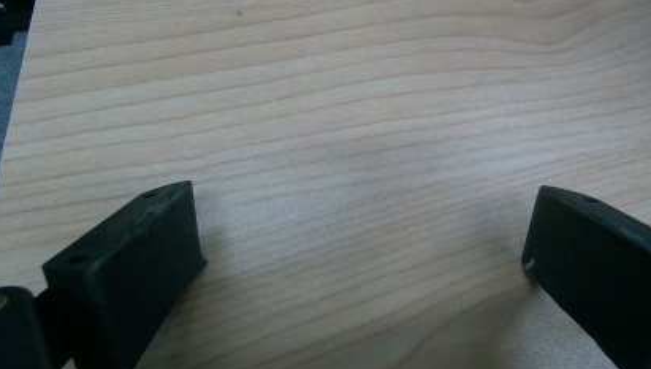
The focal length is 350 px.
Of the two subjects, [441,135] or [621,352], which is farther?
[441,135]

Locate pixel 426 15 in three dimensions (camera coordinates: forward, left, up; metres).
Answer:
(0.141, -0.042, 0.070)

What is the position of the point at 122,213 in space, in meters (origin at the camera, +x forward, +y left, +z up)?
(0.070, 0.041, -0.006)

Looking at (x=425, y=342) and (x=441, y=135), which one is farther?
(x=441, y=135)

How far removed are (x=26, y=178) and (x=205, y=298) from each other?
72 mm

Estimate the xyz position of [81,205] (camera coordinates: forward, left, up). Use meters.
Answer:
(0.106, 0.075, -0.006)

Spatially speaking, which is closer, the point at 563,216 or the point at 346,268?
the point at 563,216

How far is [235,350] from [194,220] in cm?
3.5

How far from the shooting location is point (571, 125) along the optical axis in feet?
0.38

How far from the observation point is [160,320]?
0.07m

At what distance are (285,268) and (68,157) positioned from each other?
0.08m

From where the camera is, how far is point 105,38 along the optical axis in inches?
5.34

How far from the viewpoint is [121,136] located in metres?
0.12

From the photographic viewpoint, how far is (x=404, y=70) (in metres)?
0.13

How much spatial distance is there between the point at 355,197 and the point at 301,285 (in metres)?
0.03

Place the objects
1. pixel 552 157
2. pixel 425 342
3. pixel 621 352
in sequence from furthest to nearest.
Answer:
pixel 552 157 → pixel 425 342 → pixel 621 352

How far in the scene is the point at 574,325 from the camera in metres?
0.09

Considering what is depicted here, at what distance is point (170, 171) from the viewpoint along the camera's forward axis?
111 millimetres

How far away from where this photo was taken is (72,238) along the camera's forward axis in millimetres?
101

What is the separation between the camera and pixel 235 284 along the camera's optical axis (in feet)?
0.31

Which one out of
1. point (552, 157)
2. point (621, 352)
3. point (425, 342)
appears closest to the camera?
point (621, 352)

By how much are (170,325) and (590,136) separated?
0.14 m

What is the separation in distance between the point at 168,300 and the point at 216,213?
35 millimetres
